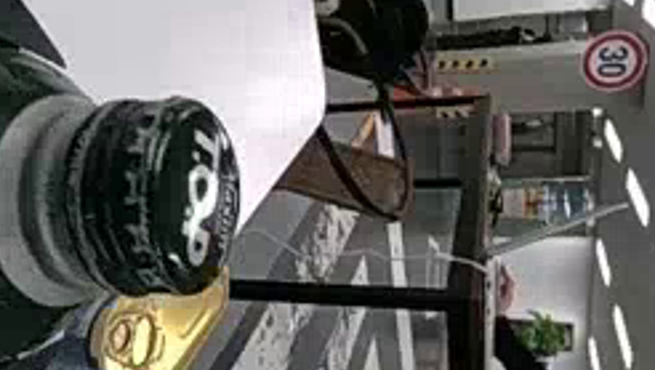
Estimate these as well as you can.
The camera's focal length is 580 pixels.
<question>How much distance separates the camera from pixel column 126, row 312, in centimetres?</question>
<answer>It's roughly 21.6 cm from the lens.</answer>
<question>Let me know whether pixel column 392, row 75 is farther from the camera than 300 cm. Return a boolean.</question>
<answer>false</answer>
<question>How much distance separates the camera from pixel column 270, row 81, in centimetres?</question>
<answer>The depth is 49.2 cm.</answer>
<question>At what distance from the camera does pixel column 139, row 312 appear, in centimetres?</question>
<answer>Depth: 22.3 cm.</answer>
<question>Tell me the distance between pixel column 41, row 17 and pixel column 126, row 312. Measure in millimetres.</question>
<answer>Roughly 129 mm.</answer>
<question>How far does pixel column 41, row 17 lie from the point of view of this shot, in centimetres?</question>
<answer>Roughly 23.9 cm.</answer>
